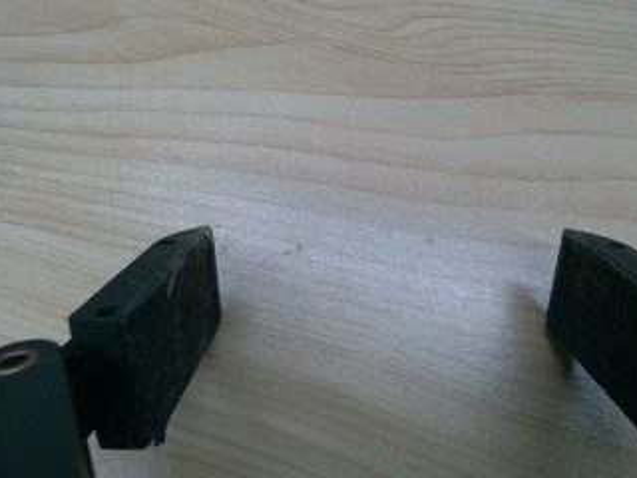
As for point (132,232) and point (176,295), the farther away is point (132,232).
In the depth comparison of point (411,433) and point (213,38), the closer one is point (411,433).
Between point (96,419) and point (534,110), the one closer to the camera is point (96,419).
